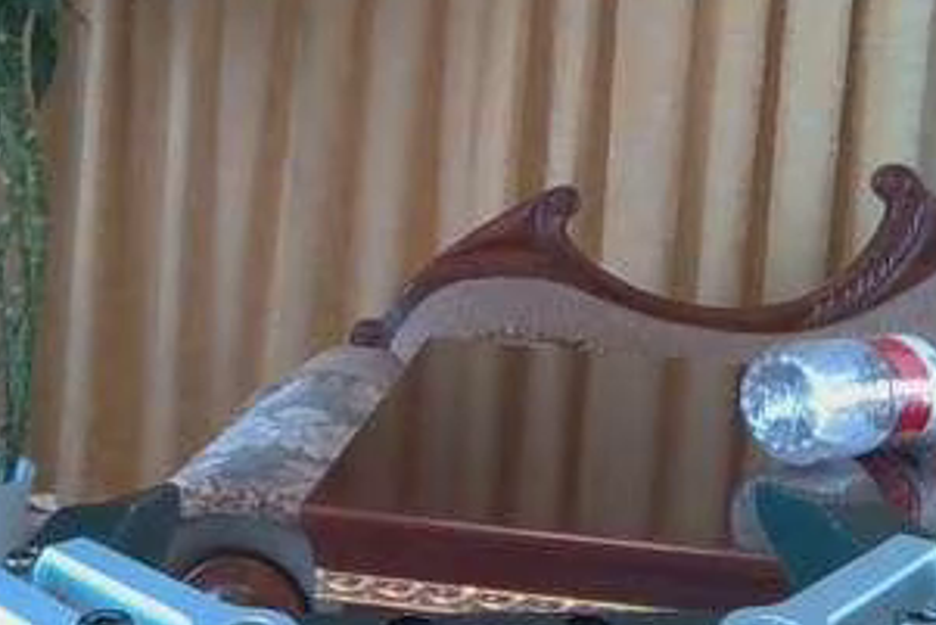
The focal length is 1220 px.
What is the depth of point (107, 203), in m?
2.688
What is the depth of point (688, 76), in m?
2.568
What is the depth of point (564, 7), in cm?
258.3
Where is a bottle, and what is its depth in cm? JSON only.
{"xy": [828, 396], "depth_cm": 62.6}
